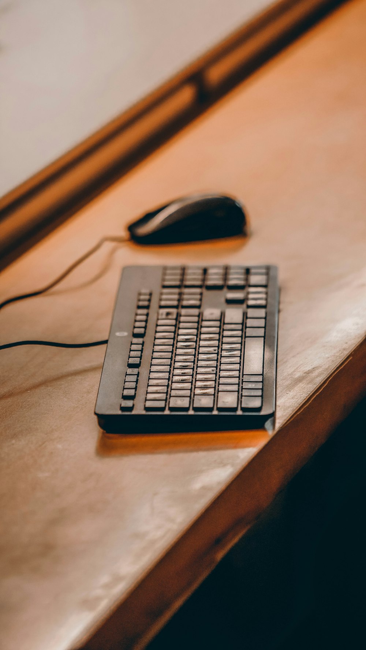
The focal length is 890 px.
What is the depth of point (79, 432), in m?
0.743
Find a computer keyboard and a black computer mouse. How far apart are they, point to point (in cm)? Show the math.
Computer keyboard: pixel (190, 349), depth ≈ 76.3 cm
Black computer mouse: pixel (190, 220), depth ≈ 91.5 cm
Difference in the image plane ≈ 12.8 cm
Depth difference = 91.5 - 76.3 = 15.2 cm
Distance = √(difference in the image plane² + depth difference²) = √(12.8² + 15.2²) = 19.9 cm
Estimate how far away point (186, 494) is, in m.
0.679
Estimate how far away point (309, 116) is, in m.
1.108
